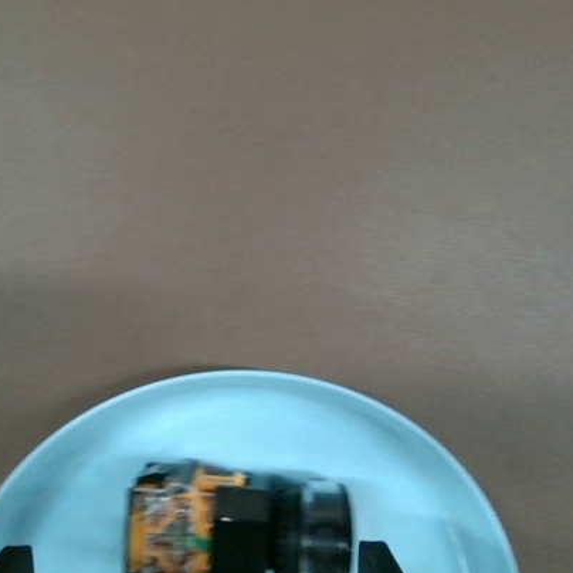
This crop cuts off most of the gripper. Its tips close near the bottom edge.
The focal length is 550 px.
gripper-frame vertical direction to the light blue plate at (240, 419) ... up
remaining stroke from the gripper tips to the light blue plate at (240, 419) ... 1 inch
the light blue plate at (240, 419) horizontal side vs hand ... right
